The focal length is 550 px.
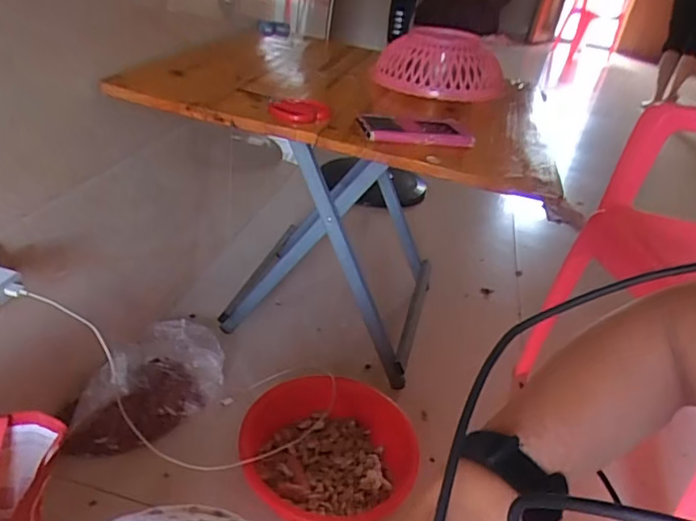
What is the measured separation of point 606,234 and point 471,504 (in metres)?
0.904

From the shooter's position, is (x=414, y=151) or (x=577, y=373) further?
(x=414, y=151)

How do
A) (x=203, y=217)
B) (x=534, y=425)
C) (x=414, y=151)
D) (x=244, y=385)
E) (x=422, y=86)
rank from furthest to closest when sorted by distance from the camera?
1. (x=203, y=217)
2. (x=244, y=385)
3. (x=422, y=86)
4. (x=414, y=151)
5. (x=534, y=425)

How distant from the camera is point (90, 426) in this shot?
2.960ft

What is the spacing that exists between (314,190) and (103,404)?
0.504 m

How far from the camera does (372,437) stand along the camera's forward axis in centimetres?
97.4

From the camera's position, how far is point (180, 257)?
1406 millimetres

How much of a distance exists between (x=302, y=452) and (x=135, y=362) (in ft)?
1.204

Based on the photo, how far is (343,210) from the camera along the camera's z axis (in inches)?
39.09

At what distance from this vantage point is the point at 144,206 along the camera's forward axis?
1.172 meters

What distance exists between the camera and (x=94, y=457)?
0.894 meters

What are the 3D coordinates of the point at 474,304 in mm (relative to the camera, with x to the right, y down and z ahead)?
(352, 123, 1523)

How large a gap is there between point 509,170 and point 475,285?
83.1cm

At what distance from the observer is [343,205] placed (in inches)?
38.77

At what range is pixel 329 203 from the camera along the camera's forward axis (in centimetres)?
95.9

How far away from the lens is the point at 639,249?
107.8 centimetres

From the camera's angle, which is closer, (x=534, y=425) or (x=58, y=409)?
(x=534, y=425)

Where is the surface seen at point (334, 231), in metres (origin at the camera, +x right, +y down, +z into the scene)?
(-0.024, -0.053, 0.989)

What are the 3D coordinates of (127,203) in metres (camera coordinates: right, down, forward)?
(-0.448, -0.116, 1.113)

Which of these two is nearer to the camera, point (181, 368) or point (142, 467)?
point (142, 467)

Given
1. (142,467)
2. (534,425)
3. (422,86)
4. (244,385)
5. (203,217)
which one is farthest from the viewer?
(203,217)

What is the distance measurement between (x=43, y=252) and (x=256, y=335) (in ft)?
2.164

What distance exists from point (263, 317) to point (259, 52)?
2.539 ft
